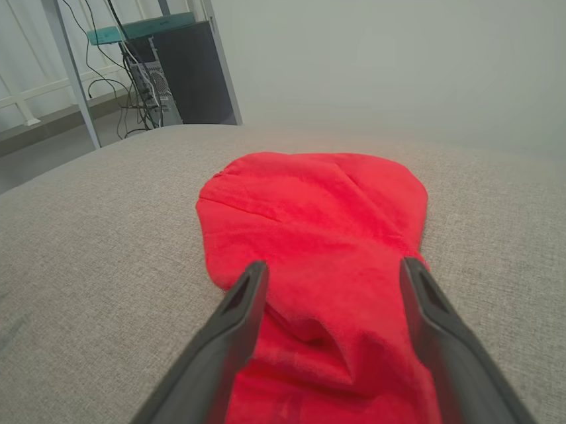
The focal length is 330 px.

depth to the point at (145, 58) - 1284 mm
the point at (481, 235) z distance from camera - 210 mm
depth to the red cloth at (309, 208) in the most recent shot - 205 mm
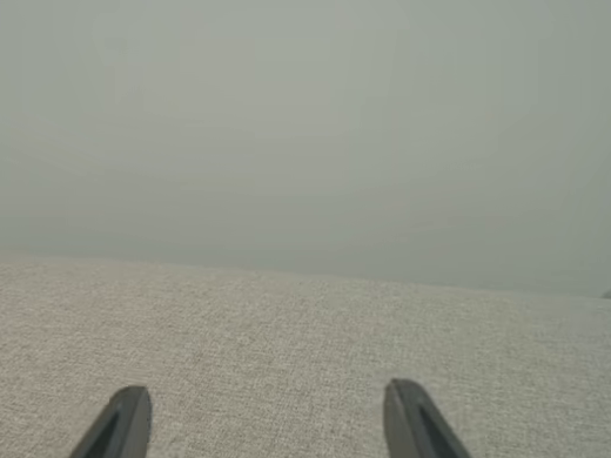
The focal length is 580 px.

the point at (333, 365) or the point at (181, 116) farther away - the point at (181, 116)
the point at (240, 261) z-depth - 681 mm
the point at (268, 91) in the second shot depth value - 606 mm
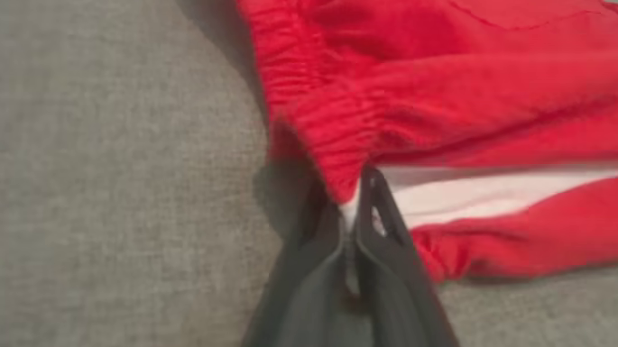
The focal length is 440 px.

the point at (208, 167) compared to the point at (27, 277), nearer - the point at (27, 277)
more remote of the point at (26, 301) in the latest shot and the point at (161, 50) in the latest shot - the point at (161, 50) in the latest shot
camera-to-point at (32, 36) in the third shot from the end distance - 1747 mm
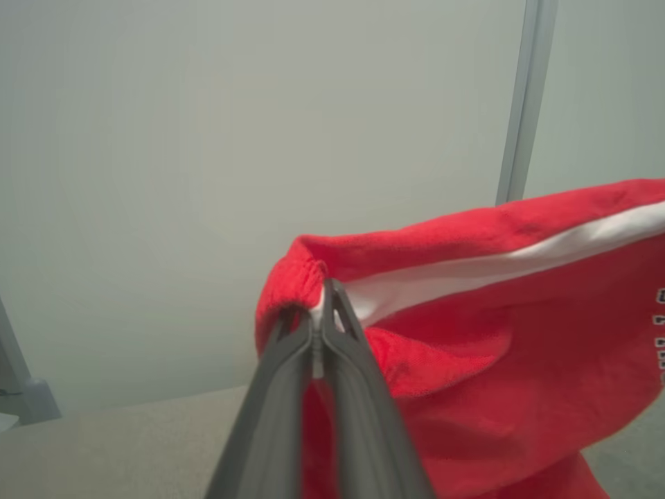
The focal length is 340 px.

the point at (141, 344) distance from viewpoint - 590 mm
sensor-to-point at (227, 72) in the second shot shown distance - 608 mm
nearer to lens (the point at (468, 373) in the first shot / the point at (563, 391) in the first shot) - the point at (468, 373) in the first shot
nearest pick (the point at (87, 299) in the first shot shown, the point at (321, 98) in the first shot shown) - the point at (87, 299) in the first shot shown
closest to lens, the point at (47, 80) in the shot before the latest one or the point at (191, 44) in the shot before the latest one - the point at (47, 80) in the shot before the latest one
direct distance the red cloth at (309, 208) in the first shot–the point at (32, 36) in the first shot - 2123 mm
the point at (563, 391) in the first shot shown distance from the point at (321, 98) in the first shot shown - 707 mm
